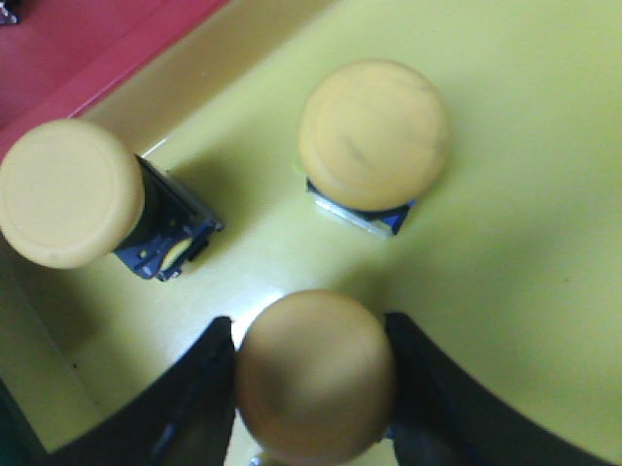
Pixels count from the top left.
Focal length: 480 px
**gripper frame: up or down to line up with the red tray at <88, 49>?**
up

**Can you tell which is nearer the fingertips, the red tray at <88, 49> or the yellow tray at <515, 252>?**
the yellow tray

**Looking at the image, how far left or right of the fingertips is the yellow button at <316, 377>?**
left: 0.001 m

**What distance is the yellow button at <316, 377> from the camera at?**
about 0.098 m

